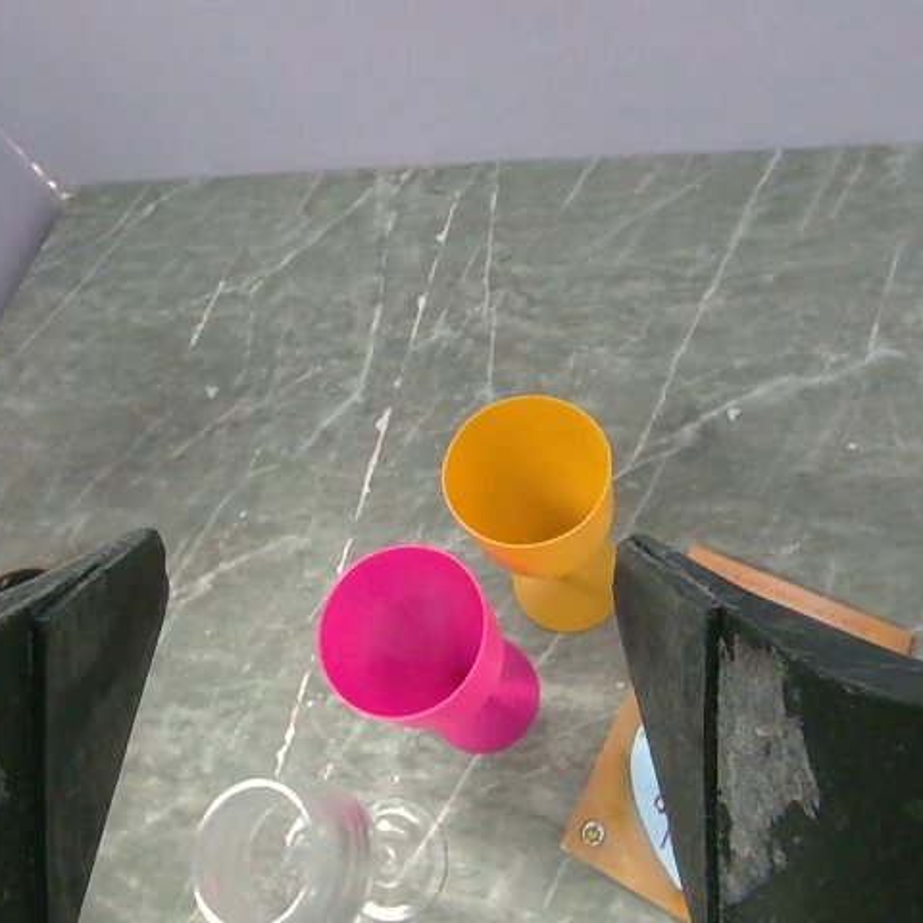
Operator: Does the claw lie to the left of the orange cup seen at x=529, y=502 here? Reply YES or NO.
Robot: YES
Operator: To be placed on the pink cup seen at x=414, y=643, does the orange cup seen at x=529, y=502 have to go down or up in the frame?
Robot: down
